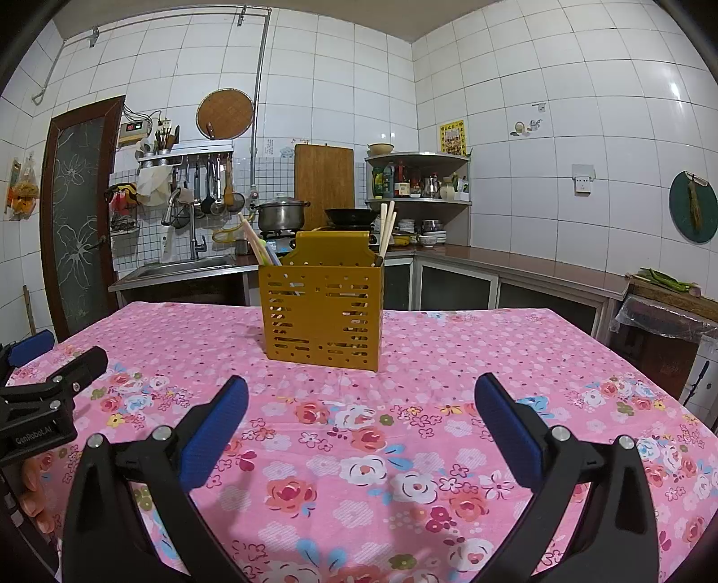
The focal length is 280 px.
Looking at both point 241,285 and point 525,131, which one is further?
point 525,131

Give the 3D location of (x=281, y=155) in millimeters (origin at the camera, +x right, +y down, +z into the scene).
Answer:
(-500, -886, 1556)

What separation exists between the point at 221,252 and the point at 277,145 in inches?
29.91

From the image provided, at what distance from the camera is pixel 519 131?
1283 millimetres

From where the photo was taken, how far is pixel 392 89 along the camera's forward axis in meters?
1.822

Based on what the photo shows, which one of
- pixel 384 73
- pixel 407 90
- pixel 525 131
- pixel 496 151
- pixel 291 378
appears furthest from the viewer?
pixel 407 90

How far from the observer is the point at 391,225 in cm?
36.3

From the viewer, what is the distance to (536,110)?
3.708 ft

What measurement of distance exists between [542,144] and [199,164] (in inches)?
78.76

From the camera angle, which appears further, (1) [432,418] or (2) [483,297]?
(2) [483,297]

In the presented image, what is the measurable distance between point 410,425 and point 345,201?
178.1cm

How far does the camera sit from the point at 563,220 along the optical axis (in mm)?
1197

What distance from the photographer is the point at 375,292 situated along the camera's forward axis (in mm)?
314

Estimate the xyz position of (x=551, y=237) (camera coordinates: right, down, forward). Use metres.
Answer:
(1.102, -0.329, 1.291)

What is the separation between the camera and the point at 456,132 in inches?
67.22

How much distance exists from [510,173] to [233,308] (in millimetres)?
1703

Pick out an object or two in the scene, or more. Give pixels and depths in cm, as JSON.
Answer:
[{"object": "yellow perforated utensil holder", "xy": [321, 314], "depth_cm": 33.0}]

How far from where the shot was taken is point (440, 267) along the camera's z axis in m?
1.348
